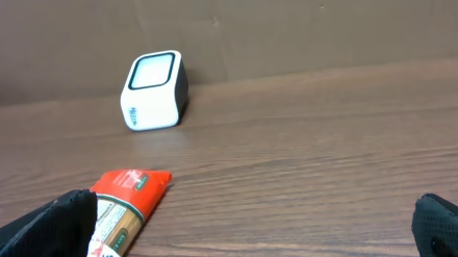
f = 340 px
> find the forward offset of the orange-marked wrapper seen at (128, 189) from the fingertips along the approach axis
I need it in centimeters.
Approx. 20.6 cm
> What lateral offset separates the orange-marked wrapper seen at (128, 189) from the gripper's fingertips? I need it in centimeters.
Left 13.5 cm
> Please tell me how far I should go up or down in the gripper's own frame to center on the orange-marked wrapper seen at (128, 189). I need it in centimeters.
Down 17.7 cm
